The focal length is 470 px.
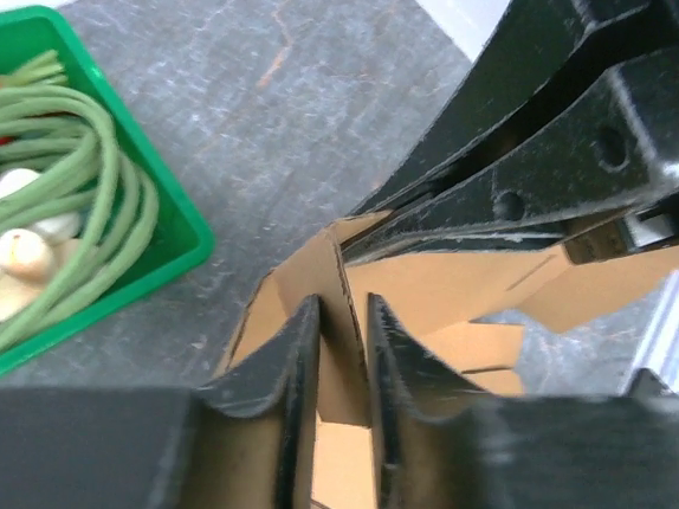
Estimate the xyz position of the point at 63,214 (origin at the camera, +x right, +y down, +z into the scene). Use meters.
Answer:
(-0.192, -0.028, 0.325)

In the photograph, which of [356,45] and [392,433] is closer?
[392,433]

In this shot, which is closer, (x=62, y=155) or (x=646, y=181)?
(x=646, y=181)

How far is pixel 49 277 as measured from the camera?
31.4 centimetres

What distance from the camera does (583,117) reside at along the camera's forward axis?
0.278 feet

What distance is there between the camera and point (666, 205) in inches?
4.60

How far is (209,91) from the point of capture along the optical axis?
47.1 cm

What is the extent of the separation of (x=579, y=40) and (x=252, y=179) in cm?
40.0

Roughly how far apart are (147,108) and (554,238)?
1.333ft

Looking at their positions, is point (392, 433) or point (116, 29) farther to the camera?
point (116, 29)

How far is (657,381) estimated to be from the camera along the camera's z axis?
0.56 metres

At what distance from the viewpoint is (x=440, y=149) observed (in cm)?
12.6

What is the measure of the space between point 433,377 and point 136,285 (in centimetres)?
29.6

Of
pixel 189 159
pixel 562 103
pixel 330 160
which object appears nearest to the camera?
pixel 562 103

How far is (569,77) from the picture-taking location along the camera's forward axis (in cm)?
9.1

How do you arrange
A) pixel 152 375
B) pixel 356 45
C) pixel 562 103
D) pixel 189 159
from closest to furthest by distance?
pixel 562 103 < pixel 152 375 < pixel 189 159 < pixel 356 45

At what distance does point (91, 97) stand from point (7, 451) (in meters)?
0.41

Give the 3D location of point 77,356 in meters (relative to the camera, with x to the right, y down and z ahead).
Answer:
(-0.201, 0.078, 0.359)

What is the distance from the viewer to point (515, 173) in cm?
10.8

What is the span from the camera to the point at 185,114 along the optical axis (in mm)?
453

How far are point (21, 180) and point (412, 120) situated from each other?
404mm

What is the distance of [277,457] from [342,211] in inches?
16.58

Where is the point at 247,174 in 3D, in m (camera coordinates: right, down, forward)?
(-0.090, -0.079, 0.458)
